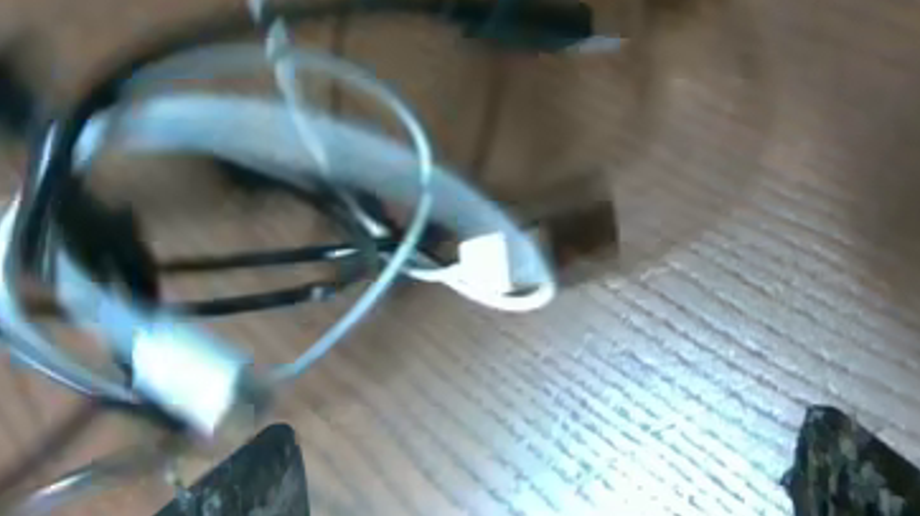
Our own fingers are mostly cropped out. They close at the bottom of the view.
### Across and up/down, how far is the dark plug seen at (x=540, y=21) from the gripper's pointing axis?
right: 0.1 cm; up: 3.0 cm

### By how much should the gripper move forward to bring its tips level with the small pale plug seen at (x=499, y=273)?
9.9 cm

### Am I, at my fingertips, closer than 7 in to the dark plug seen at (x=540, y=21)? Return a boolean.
true

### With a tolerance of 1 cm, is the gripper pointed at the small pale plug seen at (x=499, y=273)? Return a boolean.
false

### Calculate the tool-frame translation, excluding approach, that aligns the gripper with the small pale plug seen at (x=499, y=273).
left: 0.8 cm; down: 2.4 cm

